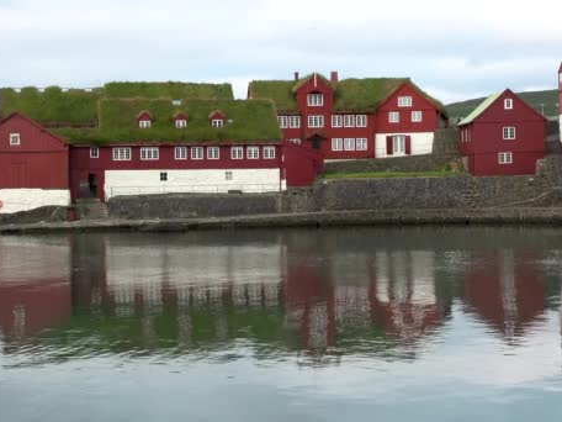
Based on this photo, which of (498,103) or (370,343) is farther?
(498,103)

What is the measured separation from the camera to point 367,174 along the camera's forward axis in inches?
2181

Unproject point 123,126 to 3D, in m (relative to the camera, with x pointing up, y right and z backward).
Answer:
(5.40, -10.06, -54.75)

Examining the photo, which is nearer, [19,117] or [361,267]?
[361,267]

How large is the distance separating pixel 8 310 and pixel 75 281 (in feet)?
18.2

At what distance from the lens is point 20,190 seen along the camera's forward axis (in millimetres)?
51321

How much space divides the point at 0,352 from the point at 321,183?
34.9 m

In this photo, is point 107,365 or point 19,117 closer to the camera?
point 107,365

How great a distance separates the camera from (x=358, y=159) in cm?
5978

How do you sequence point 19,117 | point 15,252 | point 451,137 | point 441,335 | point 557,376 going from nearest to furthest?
point 557,376 → point 441,335 → point 15,252 → point 19,117 → point 451,137

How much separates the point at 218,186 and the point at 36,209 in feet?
37.0

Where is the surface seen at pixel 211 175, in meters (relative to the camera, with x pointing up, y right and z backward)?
(2.23, -4.43, -54.44)

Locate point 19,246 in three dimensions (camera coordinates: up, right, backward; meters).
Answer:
(-1.74, -12.97, -42.27)

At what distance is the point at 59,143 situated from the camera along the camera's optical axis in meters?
51.7

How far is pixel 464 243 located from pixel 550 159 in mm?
15796

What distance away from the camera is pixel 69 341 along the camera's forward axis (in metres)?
20.8

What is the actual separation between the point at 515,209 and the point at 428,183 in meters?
5.47

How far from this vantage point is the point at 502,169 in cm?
5642

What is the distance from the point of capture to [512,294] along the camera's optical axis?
26930mm

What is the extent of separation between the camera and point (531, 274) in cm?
3134

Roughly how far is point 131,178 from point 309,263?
22.3 meters

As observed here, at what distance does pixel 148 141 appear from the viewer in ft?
177

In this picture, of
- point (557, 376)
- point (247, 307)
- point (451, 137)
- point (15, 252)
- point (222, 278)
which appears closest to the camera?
point (557, 376)
